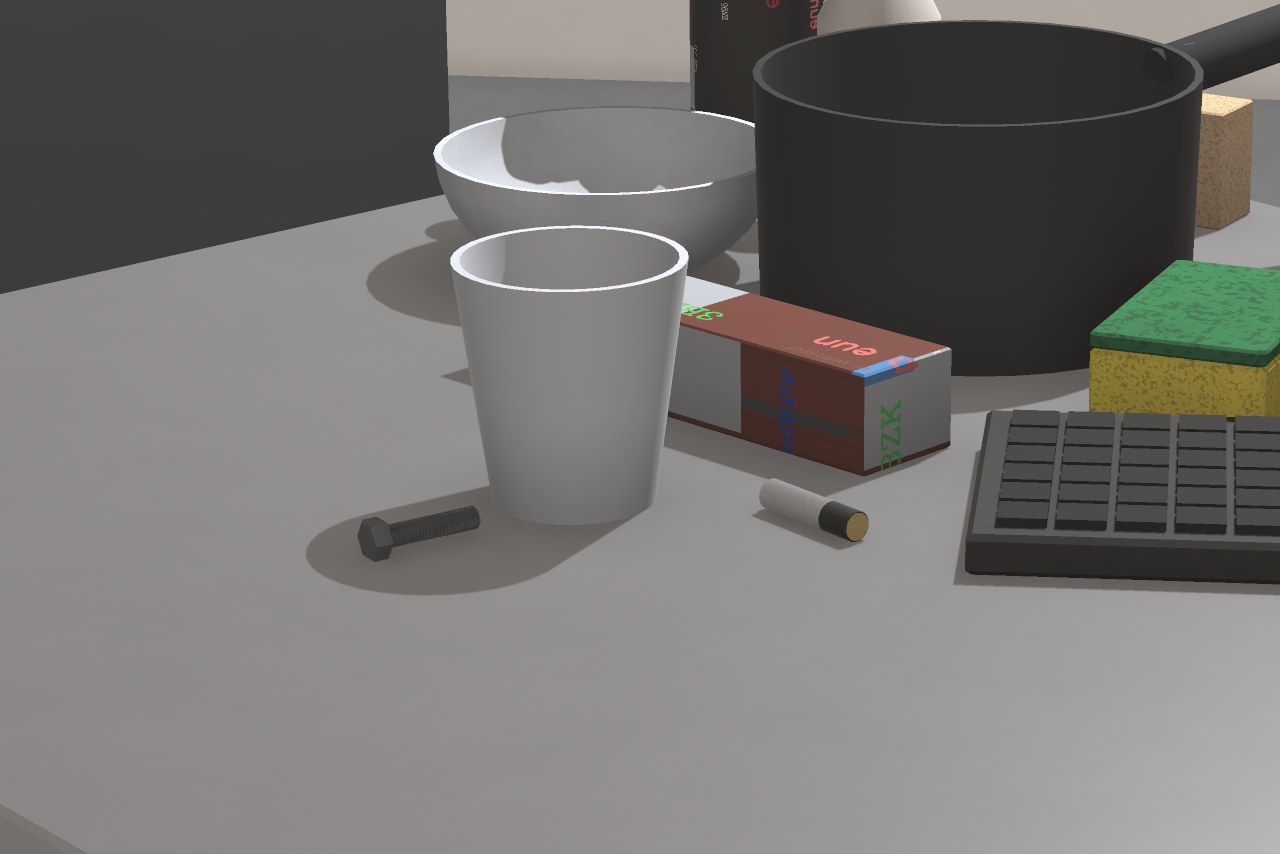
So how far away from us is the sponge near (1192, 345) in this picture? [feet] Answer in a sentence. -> The camera is 4.8 feet from the sponge near (1192, 345).
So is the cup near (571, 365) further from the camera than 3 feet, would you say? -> Yes
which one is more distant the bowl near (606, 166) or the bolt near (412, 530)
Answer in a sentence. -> The bowl is the farther one.
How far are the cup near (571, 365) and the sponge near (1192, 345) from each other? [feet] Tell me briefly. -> Around 0.8 feet.
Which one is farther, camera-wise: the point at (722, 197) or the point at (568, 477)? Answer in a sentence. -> I'd go with the point at (722, 197).
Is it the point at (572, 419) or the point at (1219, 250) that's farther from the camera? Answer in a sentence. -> I think the point at (1219, 250).
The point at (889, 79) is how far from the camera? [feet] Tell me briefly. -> 5.5 feet, roughly.
